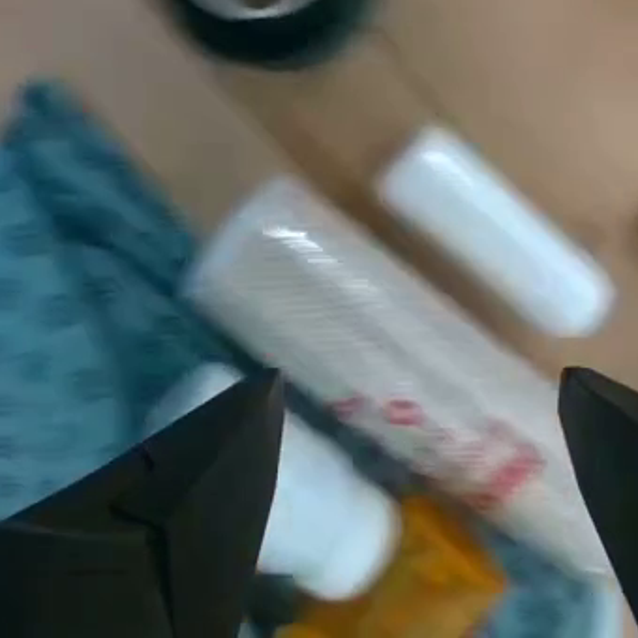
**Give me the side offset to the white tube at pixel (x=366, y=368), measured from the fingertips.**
1.4 cm to the left.

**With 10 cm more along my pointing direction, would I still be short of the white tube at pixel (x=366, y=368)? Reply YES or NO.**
NO.

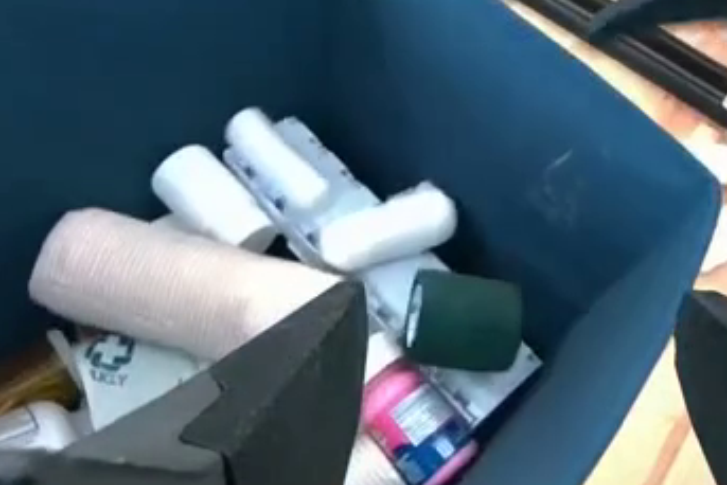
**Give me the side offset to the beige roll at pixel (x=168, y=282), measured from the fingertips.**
16.0 cm to the left.

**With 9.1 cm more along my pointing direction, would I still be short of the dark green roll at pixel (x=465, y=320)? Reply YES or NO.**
YES.

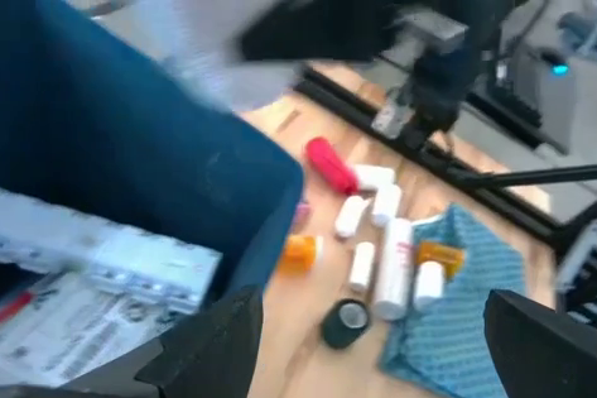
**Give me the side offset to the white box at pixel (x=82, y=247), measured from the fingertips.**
22.0 cm to the left.

